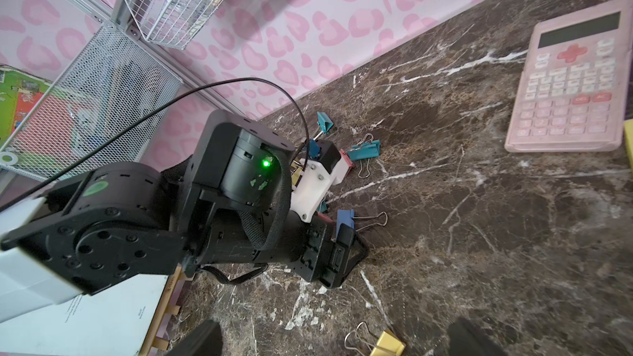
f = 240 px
[INFO] the blue clip at x=364, y=151 fingertip range: 31.9 cm
[INFO] L/R of the yellow binder clip at x=388, y=349 w.r.t. gripper: right
[INFO] end effector to the yellow binder clip at x=388, y=349 axial: 9.5 cm
